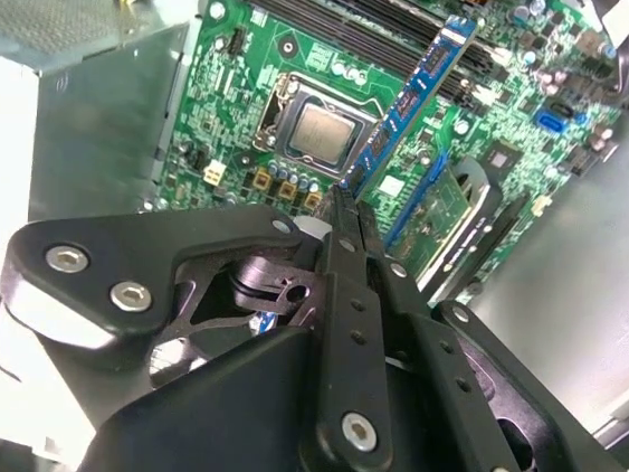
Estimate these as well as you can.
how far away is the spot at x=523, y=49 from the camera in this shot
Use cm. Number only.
24.6
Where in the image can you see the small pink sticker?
not in this picture
